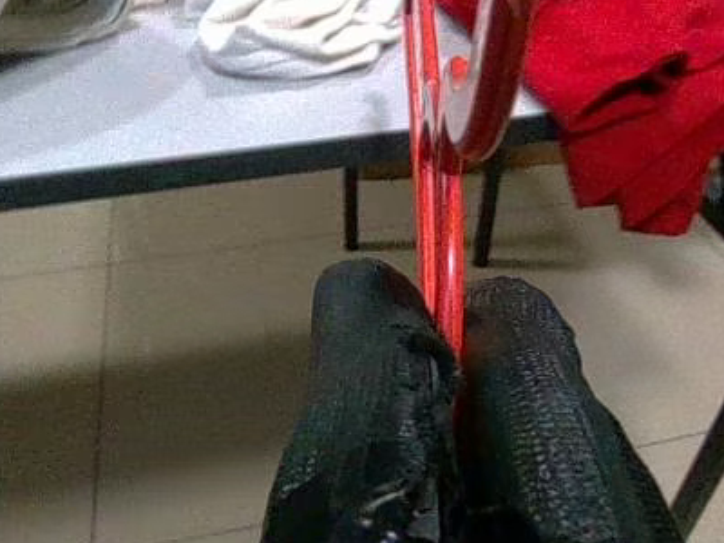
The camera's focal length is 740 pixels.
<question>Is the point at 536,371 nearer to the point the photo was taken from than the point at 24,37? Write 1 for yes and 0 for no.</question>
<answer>1</answer>
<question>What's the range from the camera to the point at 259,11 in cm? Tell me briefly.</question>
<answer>It's roughly 37.1 cm from the lens.</answer>
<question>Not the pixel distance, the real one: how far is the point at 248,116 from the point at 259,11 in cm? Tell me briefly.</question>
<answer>Roughly 8.0 cm in a straight line.</answer>
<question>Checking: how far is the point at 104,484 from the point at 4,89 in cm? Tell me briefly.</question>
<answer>Estimated: 79.2 cm.</answer>
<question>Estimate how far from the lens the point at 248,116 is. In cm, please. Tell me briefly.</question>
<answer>32.3 cm from the camera.</answer>
